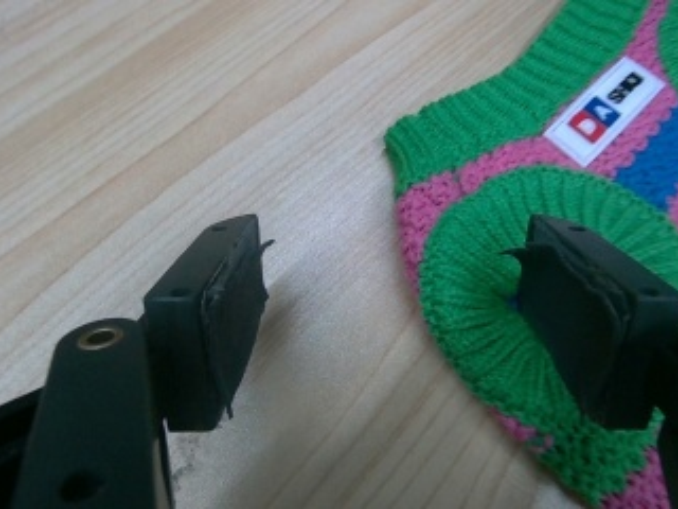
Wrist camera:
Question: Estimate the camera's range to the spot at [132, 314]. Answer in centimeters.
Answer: About 11.3 centimeters

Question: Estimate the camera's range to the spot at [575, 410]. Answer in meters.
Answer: About 0.087 meters

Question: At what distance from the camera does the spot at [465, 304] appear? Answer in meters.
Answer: About 0.101 meters

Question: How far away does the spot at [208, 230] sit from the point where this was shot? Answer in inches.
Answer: About 3.7 inches

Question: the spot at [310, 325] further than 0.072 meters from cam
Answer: Yes

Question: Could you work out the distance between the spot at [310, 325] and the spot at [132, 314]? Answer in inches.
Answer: About 1.7 inches

